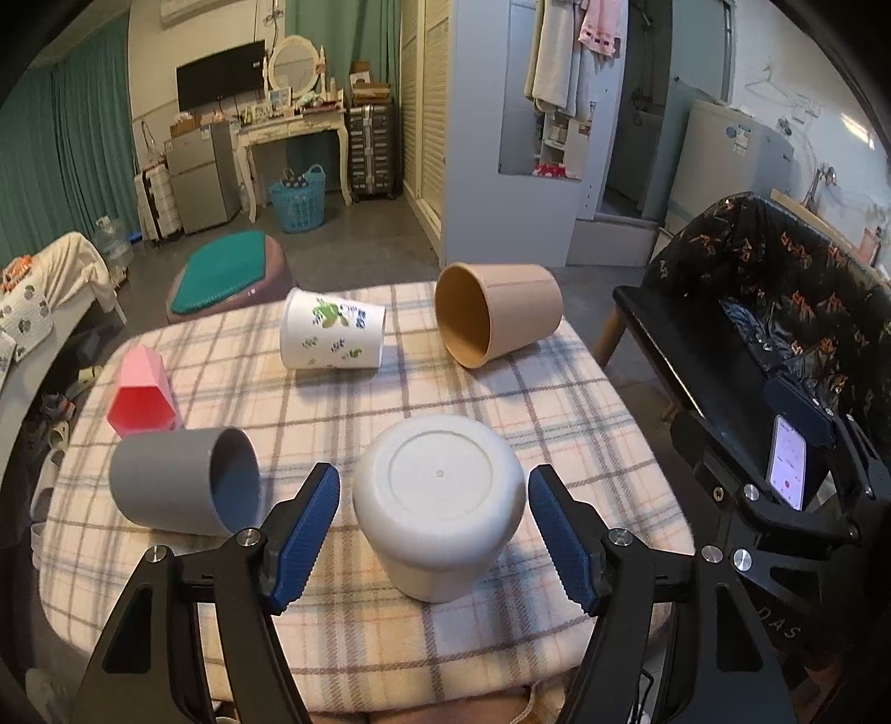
**If I exchange the positions of the pale grey plastic cup at (184, 481) and the white cup at (326, 330), which way does the white cup at (326, 330) travel in this photo, right or left?**
left

**A point further along the ray from the white cup at (326, 330) past the pale grey plastic cup at (184, 481) lies on which side of the pale grey plastic cup at (184, 481), left or right?**
left

